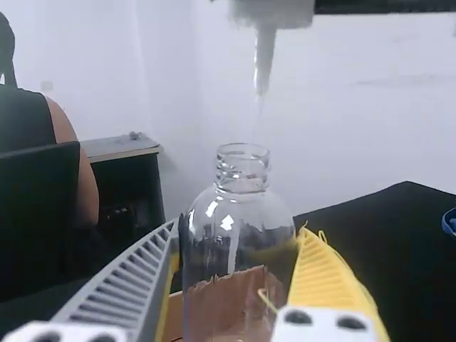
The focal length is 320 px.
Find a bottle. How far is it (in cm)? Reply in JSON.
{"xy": [239, 245], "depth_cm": 11.0}
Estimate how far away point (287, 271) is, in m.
0.11
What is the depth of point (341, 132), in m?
0.82
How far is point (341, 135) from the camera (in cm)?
82.4
